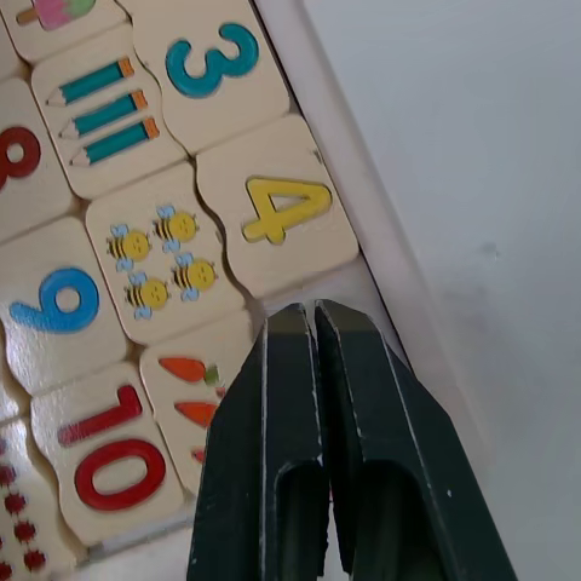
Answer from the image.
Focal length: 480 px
A grasp on the tile located at (265, 182) requires a jaw opening of about 1 inch.
